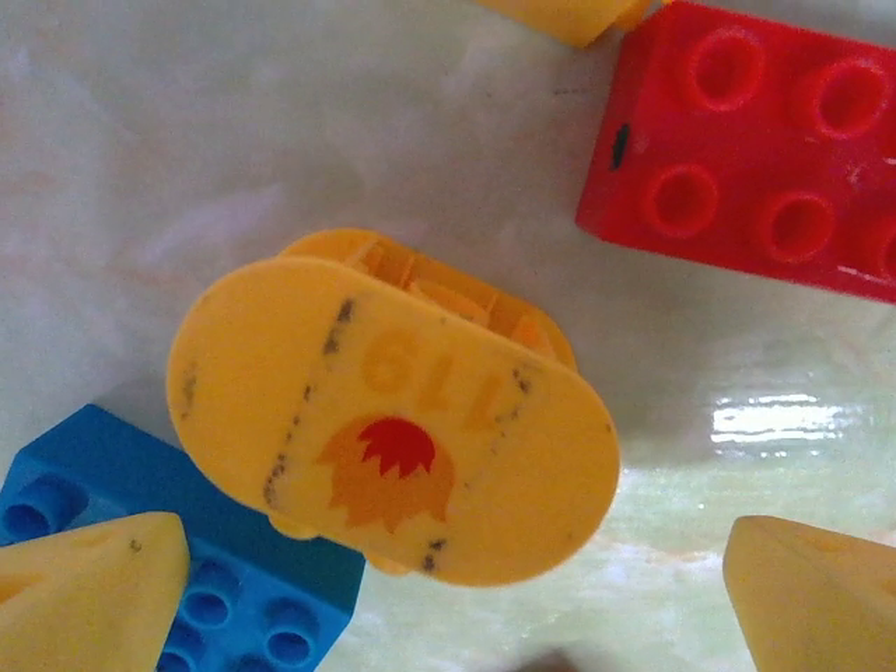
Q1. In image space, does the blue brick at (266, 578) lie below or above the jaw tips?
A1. below

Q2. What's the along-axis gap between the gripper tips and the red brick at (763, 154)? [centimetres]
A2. 0.8 cm

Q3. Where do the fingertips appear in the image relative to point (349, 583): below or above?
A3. above

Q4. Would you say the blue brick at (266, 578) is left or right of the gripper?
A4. left

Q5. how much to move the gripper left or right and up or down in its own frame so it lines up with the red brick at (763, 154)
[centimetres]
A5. right by 4.1 cm; up by 5.8 cm

